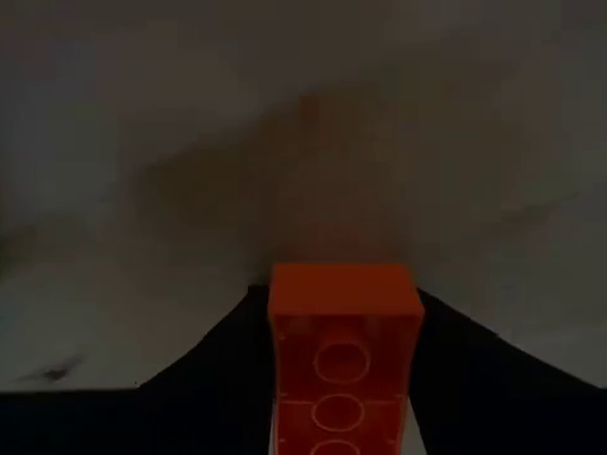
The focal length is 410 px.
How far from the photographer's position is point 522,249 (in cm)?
10.7

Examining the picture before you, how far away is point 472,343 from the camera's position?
0.232 ft

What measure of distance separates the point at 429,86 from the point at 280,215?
0.149ft

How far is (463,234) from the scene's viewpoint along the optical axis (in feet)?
0.34

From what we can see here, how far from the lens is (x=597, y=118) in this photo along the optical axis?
0.09m

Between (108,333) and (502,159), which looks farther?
(108,333)

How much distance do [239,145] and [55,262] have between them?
2.39 inches

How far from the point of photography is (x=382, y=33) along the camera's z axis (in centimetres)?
8.6

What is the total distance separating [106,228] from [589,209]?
12.2 centimetres

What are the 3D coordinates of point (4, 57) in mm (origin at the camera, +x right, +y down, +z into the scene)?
(-65, -37, 88)

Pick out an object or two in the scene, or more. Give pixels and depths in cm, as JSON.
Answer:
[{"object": "orange studded brick", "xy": [345, 341], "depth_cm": 8.3}]

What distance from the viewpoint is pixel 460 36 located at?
86 mm

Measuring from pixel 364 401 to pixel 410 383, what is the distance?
11 mm

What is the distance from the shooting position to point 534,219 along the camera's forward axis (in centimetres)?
10.3

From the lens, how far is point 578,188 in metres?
0.10

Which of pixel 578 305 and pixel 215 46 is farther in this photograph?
pixel 578 305

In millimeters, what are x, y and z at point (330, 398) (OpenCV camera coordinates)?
(6, 38, 90)
